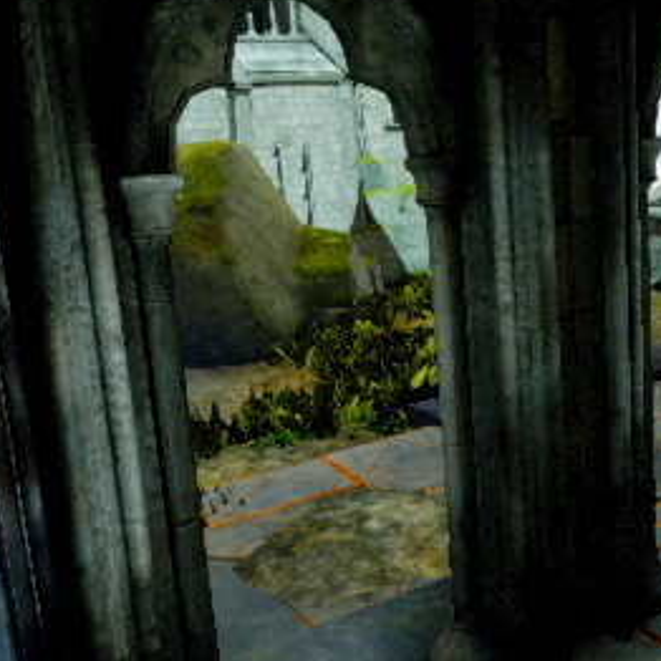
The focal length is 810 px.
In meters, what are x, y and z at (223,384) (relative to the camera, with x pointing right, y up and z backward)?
(-1.36, -0.69, -10.57)

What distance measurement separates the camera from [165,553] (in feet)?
9.13

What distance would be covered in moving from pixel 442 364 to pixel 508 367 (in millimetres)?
259

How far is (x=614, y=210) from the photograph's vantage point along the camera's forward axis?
3.22 meters

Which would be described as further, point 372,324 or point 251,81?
point 251,81

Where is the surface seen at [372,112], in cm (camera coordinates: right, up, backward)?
(175, 878, -3203)

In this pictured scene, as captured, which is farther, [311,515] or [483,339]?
[311,515]

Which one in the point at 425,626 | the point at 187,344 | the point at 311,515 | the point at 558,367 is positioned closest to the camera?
the point at 558,367

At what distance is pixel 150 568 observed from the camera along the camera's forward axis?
2.63m

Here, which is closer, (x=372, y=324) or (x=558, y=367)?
(x=558, y=367)

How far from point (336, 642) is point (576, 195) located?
7.62 feet

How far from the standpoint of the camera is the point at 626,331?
3.40m

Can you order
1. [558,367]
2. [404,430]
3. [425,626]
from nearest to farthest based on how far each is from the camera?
[558,367]
[425,626]
[404,430]

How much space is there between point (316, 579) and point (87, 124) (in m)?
2.88

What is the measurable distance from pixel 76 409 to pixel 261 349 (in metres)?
9.19

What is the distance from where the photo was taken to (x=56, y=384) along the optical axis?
92.7 inches

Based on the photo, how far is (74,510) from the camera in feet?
7.97

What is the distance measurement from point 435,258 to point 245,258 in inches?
384

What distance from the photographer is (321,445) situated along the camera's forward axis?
22.5 feet

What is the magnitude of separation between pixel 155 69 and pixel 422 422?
16.3ft

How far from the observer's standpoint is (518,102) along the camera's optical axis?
118 inches

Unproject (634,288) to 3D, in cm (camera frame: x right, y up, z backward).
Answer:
(132, 18, -341)

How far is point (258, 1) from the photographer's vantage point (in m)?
2.66
